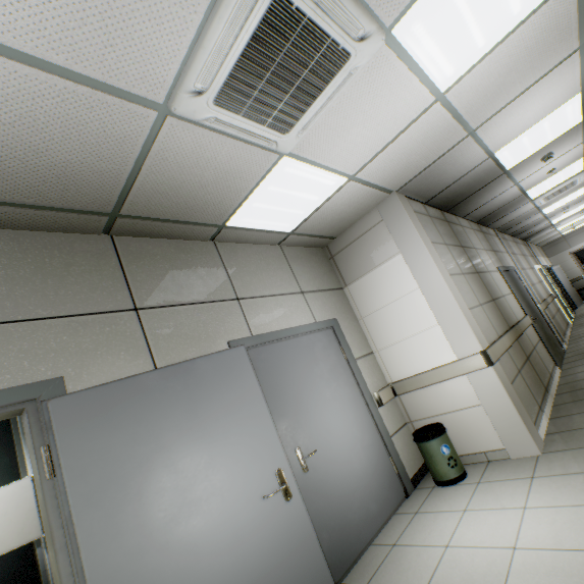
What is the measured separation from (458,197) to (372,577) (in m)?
5.04

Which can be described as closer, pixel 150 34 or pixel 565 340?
pixel 150 34

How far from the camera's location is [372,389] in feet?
13.3

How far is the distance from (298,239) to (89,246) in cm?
238

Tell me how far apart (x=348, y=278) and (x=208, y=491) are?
3.28 metres

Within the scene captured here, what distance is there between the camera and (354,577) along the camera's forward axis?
8.42ft

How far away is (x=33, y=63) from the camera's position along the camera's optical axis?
4.97ft

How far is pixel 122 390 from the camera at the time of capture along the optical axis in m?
2.09

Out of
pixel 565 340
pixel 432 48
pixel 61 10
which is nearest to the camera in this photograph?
pixel 61 10

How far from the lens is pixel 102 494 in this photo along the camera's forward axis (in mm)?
1799

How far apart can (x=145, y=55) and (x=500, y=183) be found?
566cm

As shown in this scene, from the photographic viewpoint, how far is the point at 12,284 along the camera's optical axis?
7.01 feet

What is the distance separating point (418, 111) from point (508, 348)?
3121 mm

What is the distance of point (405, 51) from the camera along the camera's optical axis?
224cm

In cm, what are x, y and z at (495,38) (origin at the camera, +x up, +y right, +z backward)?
(185, 149, -244)

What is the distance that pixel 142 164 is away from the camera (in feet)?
7.36

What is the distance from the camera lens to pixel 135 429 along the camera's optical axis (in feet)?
6.63

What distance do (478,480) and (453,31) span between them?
12.8 feet

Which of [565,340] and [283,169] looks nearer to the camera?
[283,169]

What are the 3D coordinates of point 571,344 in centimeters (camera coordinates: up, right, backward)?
(-126, 655, -749)

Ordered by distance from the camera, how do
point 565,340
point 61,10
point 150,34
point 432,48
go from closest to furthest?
point 61,10, point 150,34, point 432,48, point 565,340

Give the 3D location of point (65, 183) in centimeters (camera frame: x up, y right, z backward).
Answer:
(68, -144, -213)

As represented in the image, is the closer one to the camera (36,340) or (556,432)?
(36,340)
